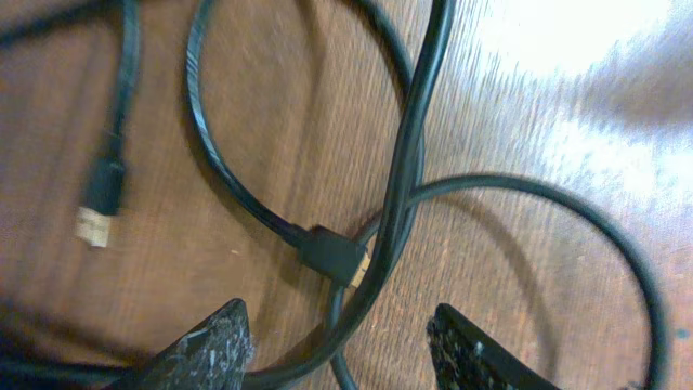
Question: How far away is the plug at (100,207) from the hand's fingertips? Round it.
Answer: Estimated at 10 centimetres.

